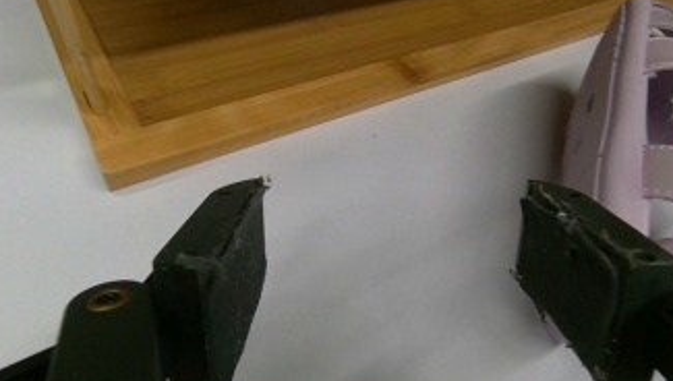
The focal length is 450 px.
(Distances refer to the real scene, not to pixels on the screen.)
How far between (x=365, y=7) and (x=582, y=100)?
152mm

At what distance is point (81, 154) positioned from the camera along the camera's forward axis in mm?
192

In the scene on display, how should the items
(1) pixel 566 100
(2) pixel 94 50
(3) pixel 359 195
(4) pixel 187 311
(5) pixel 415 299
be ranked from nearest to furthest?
1. (4) pixel 187 311
2. (5) pixel 415 299
3. (3) pixel 359 195
4. (2) pixel 94 50
5. (1) pixel 566 100

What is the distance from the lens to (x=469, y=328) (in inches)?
6.25

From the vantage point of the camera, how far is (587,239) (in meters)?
0.077

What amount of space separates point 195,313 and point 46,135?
0.556ft

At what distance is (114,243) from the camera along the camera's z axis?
167mm

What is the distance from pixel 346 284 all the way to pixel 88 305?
0.107 m

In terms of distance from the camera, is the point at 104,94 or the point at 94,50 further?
the point at 94,50

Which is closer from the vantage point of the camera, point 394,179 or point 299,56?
point 394,179

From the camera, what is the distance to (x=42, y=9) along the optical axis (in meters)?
0.246

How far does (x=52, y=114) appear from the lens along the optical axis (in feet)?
0.672

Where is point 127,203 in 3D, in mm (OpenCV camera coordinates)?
(-81, 5, 178)

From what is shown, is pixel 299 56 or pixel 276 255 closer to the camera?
pixel 276 255

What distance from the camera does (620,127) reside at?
0.149 m

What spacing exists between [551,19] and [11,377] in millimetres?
331

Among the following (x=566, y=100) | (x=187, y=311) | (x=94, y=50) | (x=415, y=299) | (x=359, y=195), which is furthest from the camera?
(x=566, y=100)

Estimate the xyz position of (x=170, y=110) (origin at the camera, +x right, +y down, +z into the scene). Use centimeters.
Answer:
(-7.5, -3.6, 20.8)

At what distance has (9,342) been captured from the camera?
14.1 cm

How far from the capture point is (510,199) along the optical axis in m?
0.200

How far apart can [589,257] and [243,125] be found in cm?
15.6

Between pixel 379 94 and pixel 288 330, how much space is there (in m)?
0.128

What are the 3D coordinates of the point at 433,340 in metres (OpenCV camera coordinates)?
(0.034, 0.052, 0.155)
